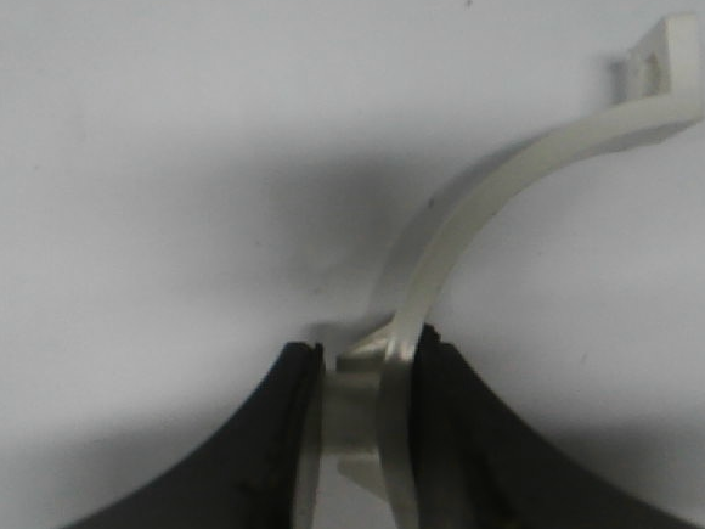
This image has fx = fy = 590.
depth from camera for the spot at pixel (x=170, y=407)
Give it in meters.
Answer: 0.137 meters
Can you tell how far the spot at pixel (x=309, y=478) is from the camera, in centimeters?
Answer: 10.5 centimeters
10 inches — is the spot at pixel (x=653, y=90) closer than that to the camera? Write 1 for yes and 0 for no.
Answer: 1
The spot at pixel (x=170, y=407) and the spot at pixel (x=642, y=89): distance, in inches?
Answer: 4.9 inches
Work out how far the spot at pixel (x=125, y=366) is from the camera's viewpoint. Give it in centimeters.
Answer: 13.6 centimeters
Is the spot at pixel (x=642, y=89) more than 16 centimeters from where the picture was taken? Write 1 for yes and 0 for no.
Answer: 0
